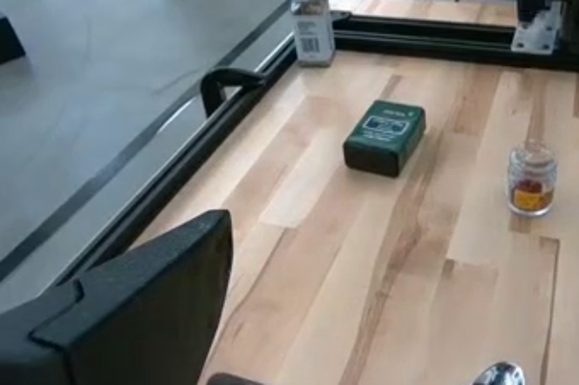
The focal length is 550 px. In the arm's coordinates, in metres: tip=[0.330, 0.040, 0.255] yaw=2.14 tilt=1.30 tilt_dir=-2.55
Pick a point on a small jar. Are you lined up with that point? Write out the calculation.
Small jar: pixel (532, 162)
Going straight down, the gripper lands: below the picture
Offset right in the picture: about 0.104 m
Offset up in the picture: about 0.280 m
Picture right, in the arm's axes = (cos(yaw), sin(yaw)) = (cos(2.14), sin(2.14)) = (-0.539, 0.842)
Picture up, in the arm's axes = (-sin(yaw), cos(yaw)) = (-0.842, -0.539)
Move = offset right * picture right + offset up * picture up = 0.104 * (-0.539, 0.842) + 0.280 * (-0.842, -0.539) = (-0.292, -0.063) m
New position = tip + move = (0.330, 0.040) + (-0.292, -0.063) = (0.038, -0.023) m
Length of the move = sqrt((-0.292)^2 + (-0.063)^2) = 0.299 m
Lined up (within 0.02 m)? 0.299 >= 0.02, so no
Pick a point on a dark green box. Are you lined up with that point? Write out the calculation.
Dark green box: pixel (380, 143)
Going straight down, the gripper lands: below the picture
Offset right in the picture: about -0.022 m
Offset up in the picture: about 0.351 m
Picture right, in the arm's axes = (cos(yaw), sin(yaw)) = (cos(2.14), sin(2.14)) = (-0.539, 0.842)
Picture up, in the arm's axes = (-sin(yaw), cos(yaw)) = (-0.842, -0.539)
Move = offset right * picture right + offset up * picture up = -0.022 * (-0.539, 0.842) + 0.351 * (-0.842, -0.539) = (-0.284, -0.208) m
New position = tip + move = (0.330, 0.040) + (-0.284, -0.208) = (0.046, -0.168) m
Length of the move = sqrt((-0.284)^2 + (-0.208)^2) = 0.352 m
Lined up (within 0.02 m)? 0.352 >= 0.02, so no
